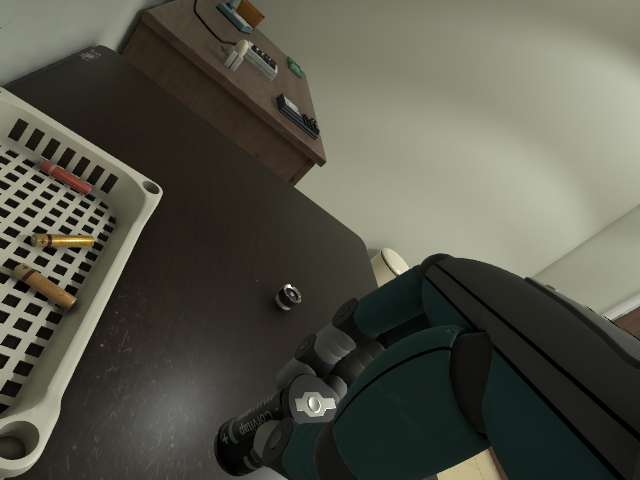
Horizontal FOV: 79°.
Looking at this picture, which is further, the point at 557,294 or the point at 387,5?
the point at 387,5

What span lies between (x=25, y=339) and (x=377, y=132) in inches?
76.94

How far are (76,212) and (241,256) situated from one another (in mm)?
192

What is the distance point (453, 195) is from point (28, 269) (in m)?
2.278

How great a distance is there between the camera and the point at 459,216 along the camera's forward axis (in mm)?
2395

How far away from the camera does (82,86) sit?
0.495 m

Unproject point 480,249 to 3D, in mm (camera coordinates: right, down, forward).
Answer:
(1059, 63, 2564)

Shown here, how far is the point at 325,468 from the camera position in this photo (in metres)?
0.087

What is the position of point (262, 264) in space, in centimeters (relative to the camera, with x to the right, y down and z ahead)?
(-7.7, 3.3, 51.8)

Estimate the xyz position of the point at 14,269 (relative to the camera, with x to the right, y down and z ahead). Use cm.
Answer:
(-21.2, 2.0, 27.0)

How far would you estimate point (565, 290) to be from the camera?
252.4 cm

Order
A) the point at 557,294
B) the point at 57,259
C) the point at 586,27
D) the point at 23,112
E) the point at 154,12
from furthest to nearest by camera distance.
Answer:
the point at 586,27 > the point at 154,12 > the point at 23,112 > the point at 57,259 > the point at 557,294

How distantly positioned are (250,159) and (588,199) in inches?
96.71

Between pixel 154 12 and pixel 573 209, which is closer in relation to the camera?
pixel 154 12

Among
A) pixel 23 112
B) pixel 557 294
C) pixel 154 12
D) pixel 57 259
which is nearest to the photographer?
pixel 557 294

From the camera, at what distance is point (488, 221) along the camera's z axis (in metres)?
2.436

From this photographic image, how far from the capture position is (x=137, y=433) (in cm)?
26.5

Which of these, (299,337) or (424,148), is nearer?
(299,337)

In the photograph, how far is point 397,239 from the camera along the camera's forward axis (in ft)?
8.056

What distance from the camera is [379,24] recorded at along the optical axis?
5.725ft

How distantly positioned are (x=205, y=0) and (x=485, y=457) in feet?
8.699

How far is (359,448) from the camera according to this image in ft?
0.265

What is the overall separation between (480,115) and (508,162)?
0.359 m
